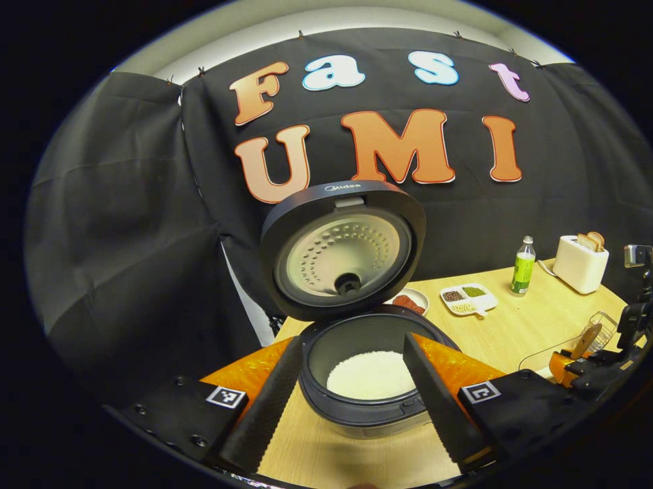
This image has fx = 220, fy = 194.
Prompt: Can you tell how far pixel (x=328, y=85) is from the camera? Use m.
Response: Around 0.598 m.

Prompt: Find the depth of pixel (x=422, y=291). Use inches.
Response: Roughly 26.5 in from the viewpoint.

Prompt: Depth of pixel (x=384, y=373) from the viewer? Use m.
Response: Its depth is about 0.321 m.

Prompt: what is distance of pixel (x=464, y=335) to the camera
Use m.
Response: 0.412 m from the camera.

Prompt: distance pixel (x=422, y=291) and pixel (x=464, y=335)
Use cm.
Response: Straight line: 27.1 cm.

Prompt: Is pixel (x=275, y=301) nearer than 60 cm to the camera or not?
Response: yes

